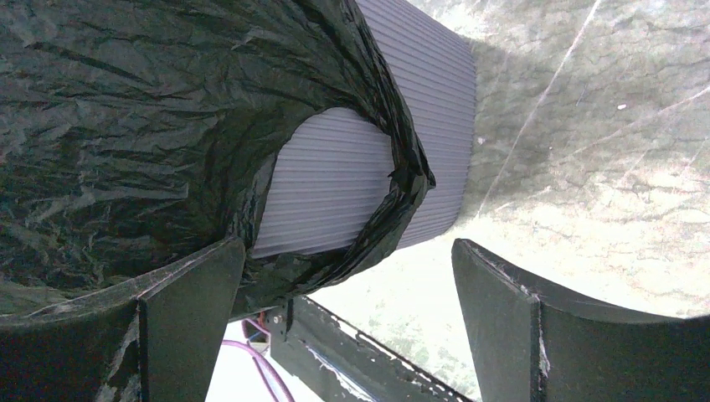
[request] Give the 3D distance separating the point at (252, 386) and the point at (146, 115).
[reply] 0.627 metres
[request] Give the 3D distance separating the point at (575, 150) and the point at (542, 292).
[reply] 0.203 metres
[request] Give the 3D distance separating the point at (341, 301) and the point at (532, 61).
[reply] 0.323 metres
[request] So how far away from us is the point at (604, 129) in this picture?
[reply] 0.236 metres
